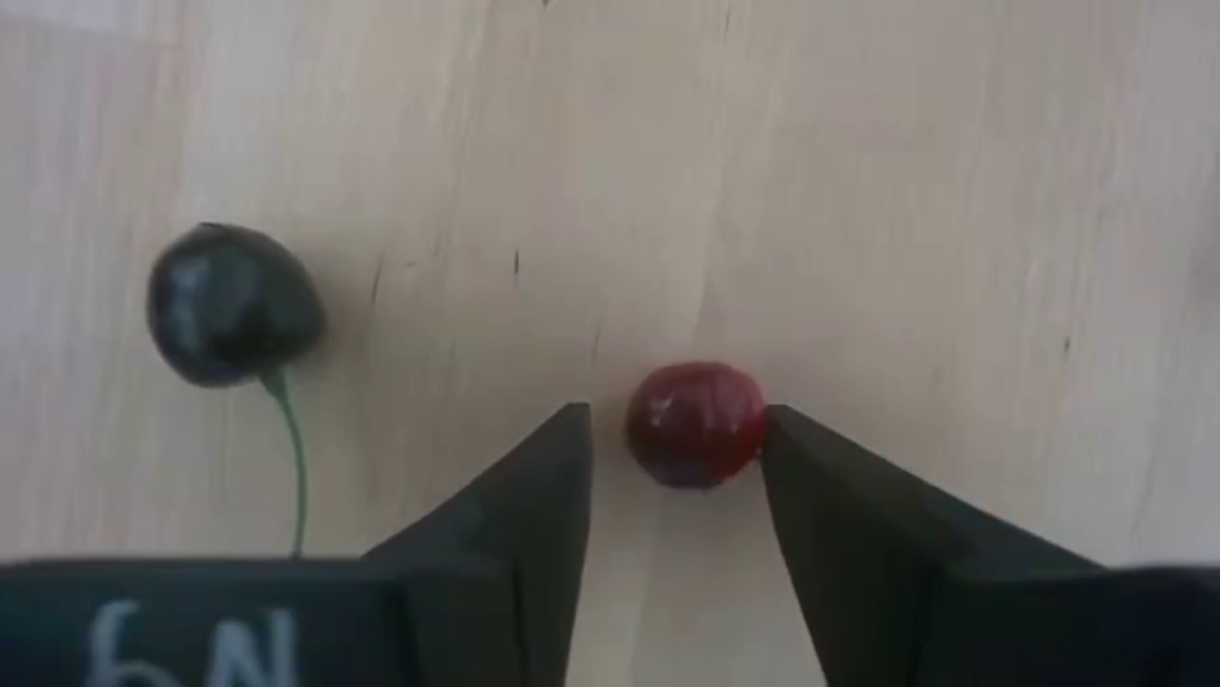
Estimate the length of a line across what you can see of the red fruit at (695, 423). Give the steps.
Actual size ≈ 2.1 cm
Edges: (695, 363), (695, 487)
Size in the image = 487 - 363 = 124 px
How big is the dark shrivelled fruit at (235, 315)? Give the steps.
Actual size ≈ 2.4 cm
Edges: (188, 233), (267, 371)
Size in the image = sqrt((267 - 188)^2 + (371 - 233)^2) = 159 px
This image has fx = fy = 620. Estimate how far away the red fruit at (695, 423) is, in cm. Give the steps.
Distance = focal length * actual size / size in the image = 620 * 2.1 / 124 = 10.5 cm
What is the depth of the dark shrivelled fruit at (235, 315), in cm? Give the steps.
Distance = focal length * actual size / size in the image = 620 * 2.4 / 159 = 9.4 cm
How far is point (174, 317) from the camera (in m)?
0.090
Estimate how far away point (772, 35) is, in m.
0.111
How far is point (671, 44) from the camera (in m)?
0.110
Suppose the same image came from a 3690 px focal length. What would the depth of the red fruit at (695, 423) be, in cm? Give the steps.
Distance = focal length * actual size / size in the image = 3690 * 2.1 / 124 = 62.5 cm
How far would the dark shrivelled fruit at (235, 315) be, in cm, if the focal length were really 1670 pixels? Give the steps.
Distance = focal length * actual size / size in the image = 1670 * 2.4 / 159 = 25.2 cm
